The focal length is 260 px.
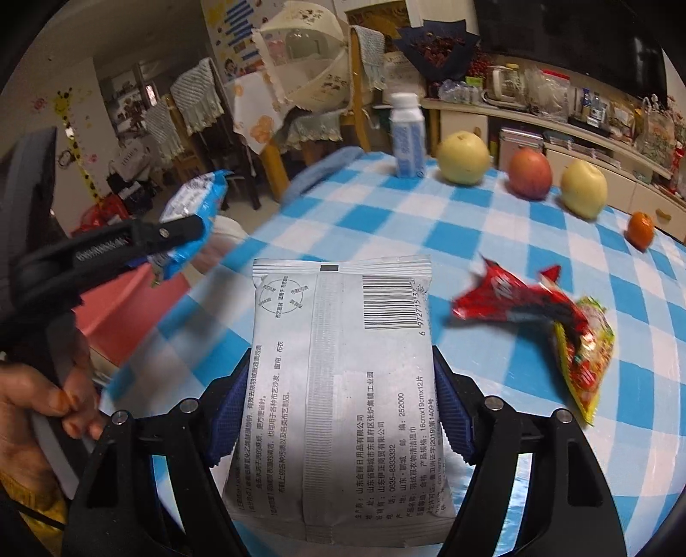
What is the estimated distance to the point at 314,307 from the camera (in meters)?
0.116

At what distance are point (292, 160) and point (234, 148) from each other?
51.6 centimetres

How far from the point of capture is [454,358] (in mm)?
168

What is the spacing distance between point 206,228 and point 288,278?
0.312 ft

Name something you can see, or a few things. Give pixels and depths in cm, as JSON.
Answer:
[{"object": "grey packet", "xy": [343, 364], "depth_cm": 9.8}, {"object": "checked worktop", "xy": [493, 223], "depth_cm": 26.8}]

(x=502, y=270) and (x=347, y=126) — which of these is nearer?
(x=502, y=270)

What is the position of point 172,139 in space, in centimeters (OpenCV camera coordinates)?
(-107.3, -89.2, 119.7)

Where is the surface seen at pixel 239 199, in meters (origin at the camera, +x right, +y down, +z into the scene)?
(-0.733, -0.581, 1.658)

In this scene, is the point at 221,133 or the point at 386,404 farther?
the point at 221,133

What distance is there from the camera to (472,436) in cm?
6.3

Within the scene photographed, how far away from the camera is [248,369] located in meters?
0.097

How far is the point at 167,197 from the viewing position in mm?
2412

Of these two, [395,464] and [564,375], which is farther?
[564,375]

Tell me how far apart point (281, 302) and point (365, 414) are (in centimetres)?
6.2

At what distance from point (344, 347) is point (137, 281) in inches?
10.60

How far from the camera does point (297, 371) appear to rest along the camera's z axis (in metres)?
0.096

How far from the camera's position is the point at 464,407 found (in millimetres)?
73

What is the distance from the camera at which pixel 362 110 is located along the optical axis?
3.853ft
